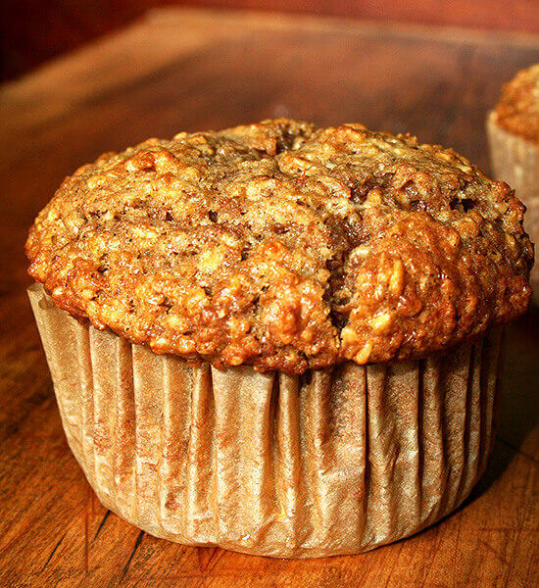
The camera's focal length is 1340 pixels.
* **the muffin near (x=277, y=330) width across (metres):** 0.074
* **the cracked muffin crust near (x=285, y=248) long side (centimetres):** 7.5
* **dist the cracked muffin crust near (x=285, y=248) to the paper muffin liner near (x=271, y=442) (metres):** 0.031
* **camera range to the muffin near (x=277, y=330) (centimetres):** 18.9
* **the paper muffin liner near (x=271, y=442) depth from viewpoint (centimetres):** 20.3
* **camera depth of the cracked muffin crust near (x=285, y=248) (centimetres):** 19.4
